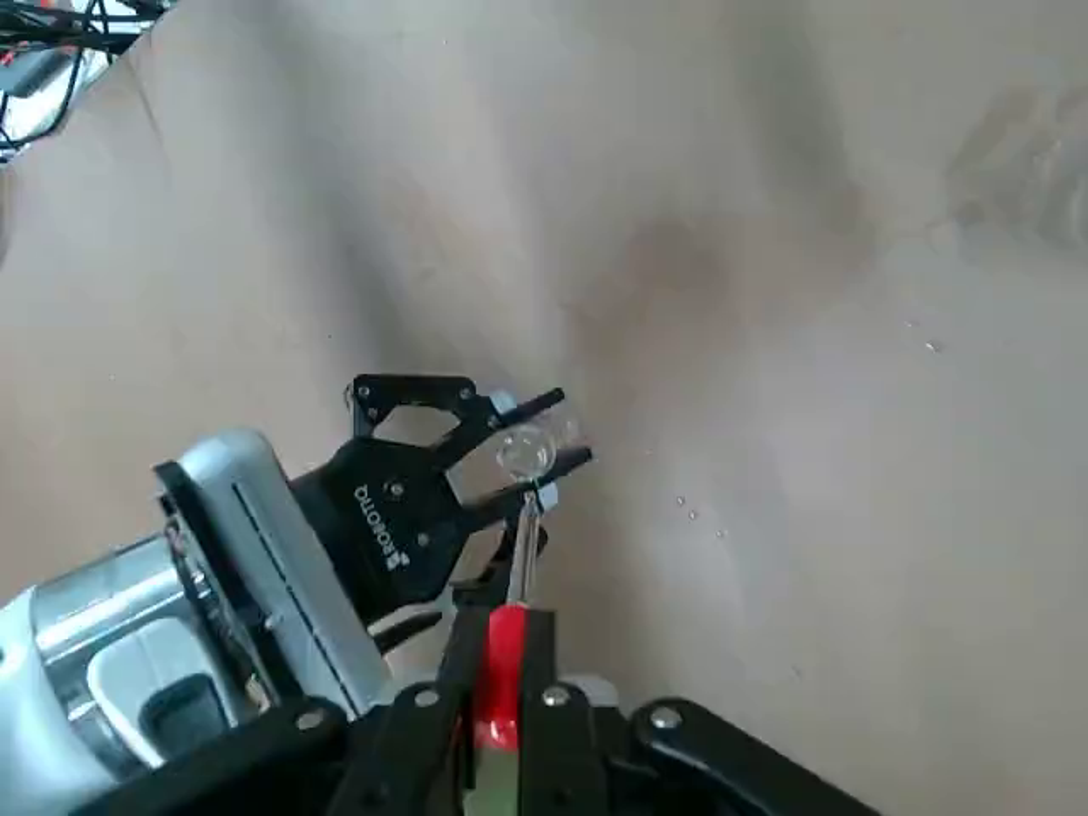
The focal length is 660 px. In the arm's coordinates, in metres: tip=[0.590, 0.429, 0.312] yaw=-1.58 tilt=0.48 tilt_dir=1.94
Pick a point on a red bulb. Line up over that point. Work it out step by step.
Red bulb: at (502, 675)
Where the gripper would land: (744, 371)
Offset right in the image: about 0.010 m (measured in the arm's xy plane; from this camera angle, the point appears left of the landing spot)
Offset up in the image: about 0.009 m (measured in the arm's xy plane; from this camera angle, the point appears below the landing spot)
Image right, in the arm's axes = (cos(yaw), sin(yaw)) = (cos(-1.58), sin(-1.58)) = (-0.009, -1.000)
Image up, in the arm's axes = (-sin(yaw), cos(yaw)) = (1.000, -0.009)
Move = offset right * image right + offset up * image up = 0.010 * (-0.009, -1.000) + 0.009 * (1.000, -0.009) = (0.009, -0.010) m
New position = tip + move = (0.590, 0.429) + (0.009, -0.010) = (0.599, 0.419) m
Distance to move = sqrt(0.009^2 + (-0.010)^2) = 0.013 m
Lined up before moving (within 0.02 m)? 0.013 < 0.02, so yes
